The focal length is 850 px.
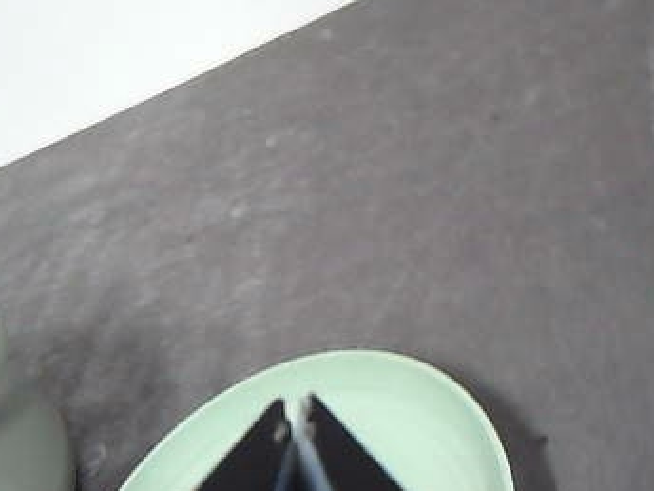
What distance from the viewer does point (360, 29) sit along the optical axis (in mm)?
735

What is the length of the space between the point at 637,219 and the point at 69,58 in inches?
24.47

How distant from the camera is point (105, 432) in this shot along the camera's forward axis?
48.4 centimetres

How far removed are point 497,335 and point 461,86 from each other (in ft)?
0.777

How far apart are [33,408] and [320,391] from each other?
0.140 metres

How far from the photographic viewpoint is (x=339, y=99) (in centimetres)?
65.3

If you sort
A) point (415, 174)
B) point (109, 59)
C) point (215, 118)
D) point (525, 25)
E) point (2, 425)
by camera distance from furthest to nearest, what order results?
point (109, 59) > point (215, 118) > point (525, 25) > point (415, 174) > point (2, 425)

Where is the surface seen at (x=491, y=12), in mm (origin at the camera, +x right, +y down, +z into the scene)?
(121, -171, 638)

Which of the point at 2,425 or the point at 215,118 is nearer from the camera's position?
the point at 2,425

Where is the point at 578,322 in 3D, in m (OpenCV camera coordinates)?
(0.110, 0.034, 0.380)

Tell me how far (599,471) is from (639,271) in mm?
102

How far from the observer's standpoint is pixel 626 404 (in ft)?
1.108

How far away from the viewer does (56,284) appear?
65.3cm

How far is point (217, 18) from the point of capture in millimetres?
813

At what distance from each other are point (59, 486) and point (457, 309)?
0.690 ft

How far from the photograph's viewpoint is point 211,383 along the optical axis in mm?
472

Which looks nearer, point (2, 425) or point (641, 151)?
point (2, 425)

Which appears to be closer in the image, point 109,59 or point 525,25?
point 525,25

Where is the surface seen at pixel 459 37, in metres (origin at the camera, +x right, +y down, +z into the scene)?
(0.096, -0.152, 0.633)

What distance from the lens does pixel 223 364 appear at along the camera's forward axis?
480 millimetres

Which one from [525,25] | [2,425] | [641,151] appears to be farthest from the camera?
[525,25]

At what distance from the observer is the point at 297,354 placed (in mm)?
455

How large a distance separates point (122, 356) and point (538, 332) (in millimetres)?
268
